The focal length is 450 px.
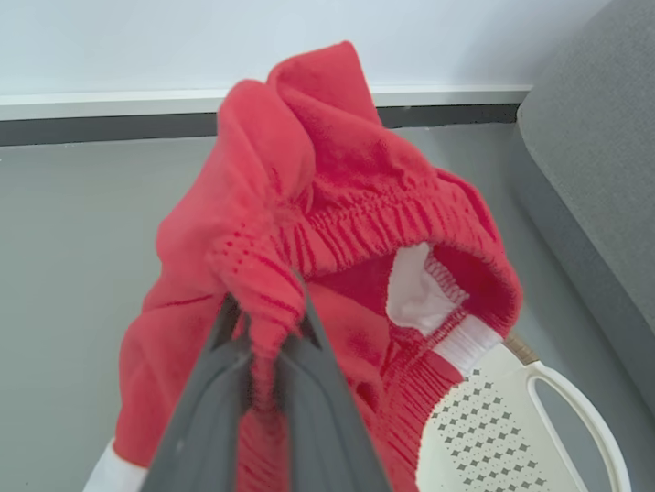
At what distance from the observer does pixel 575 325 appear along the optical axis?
1.839ft

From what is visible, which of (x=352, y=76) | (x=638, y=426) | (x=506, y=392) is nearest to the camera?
(x=352, y=76)

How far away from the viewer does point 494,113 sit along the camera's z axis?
2.323ft

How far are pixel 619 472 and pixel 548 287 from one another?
305 mm

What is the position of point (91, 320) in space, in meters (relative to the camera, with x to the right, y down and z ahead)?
(-0.230, 0.074, 0.408)

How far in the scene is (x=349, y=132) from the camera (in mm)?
129

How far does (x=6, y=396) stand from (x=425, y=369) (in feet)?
1.243

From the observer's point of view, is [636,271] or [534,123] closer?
[636,271]

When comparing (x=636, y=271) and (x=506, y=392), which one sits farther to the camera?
(x=636, y=271)

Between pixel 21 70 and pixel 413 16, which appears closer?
pixel 21 70

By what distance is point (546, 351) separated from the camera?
53.4 centimetres

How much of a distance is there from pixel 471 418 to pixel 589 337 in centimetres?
24.2

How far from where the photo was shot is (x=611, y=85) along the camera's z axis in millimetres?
452

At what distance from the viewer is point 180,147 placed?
0.548m

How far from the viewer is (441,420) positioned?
0.427 m

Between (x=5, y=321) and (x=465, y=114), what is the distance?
0.658 metres

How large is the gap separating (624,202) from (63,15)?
0.561 metres

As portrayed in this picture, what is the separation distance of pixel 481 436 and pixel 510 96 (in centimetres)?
49.5

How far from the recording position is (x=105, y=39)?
42.1cm

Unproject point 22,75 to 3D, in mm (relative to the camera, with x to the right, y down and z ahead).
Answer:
(-319, -180, 419)

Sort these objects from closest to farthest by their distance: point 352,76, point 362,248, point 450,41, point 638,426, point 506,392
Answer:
point 362,248 < point 352,76 < point 506,392 < point 638,426 < point 450,41

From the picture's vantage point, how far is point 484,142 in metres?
0.697

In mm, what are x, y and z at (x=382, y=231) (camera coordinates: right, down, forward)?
(15, -4, 126)
